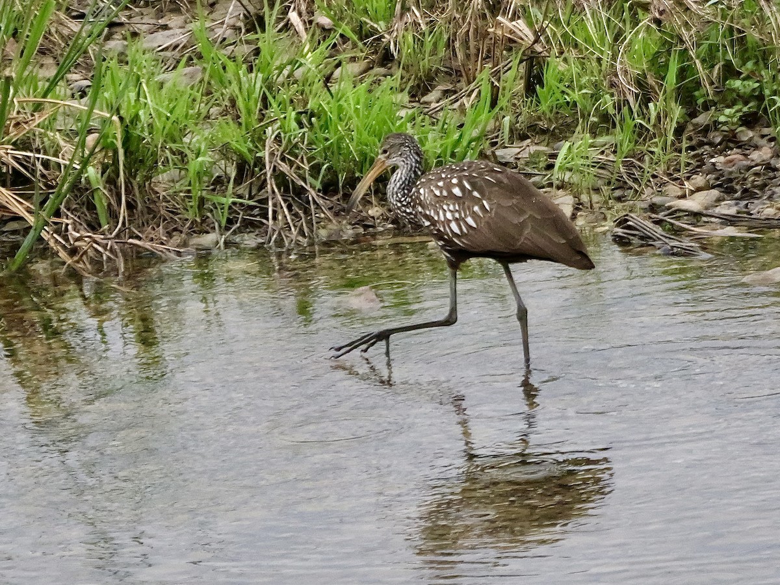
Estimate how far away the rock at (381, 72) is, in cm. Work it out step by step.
Opposite edges: (368, 71), (392, 72)
Real size ≈ 19.0 cm
Size in the image = √((392 − 368)² + (72 − 71)²) = 24 px
Focal length ≈ 2490 px
Depth = focal length × real size / size in the image = 2490 × 19.0 / 24 = 1971.2 cm
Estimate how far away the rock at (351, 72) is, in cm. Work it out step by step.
Opposite edges: (332, 73), (371, 67)
Real size ≈ 31.3 cm
Size in the image = √((371 − 332)² + (73 − 67)²) = 39 px
Depth = focal length × real size / size in the image = 2490 × 31.3 / 39 = 1998.4 cm
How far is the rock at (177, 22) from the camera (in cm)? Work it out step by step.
Opposite edges: (161, 19), (189, 19)
Real size ≈ 24.1 cm
Size in the image = 189 − 161 = 28 px
Depth = focal length × real size / size in the image = 2490 × 24.1 / 28 = 2143.2 cm
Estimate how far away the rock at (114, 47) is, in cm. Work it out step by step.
Opposite edges: (102, 47), (127, 47)
Real size ≈ 19.9 cm
Size in the image = 127 − 102 = 25 px
Depth = focal length × real size / size in the image = 2490 × 19.9 / 25 = 1982.0 cm
